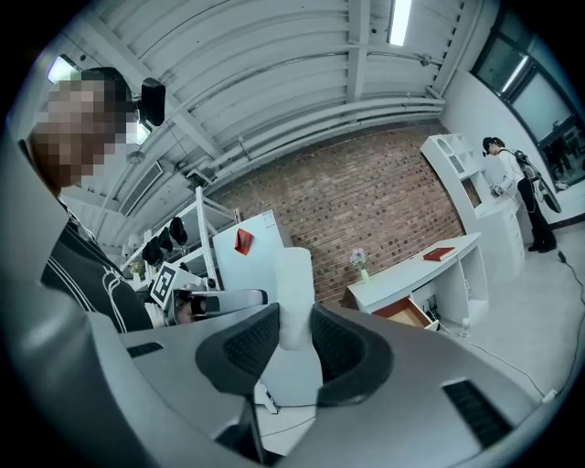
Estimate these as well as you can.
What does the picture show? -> A gripper holds a pale object in a room with white furniture, with one person close by on the left and another in the background on the right.
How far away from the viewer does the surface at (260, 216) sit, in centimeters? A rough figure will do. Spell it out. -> Ninety-eight centimetres
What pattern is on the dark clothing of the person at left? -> It has thin white stripes.
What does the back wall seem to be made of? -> It seems to be made of reddish-brown bricks.
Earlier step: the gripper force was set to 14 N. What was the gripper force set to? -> The gripper force was set to 14 N.
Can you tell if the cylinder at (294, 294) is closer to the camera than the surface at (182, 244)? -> Yep
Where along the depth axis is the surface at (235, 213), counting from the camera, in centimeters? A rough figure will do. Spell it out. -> One hundred sixty-eight centimetres
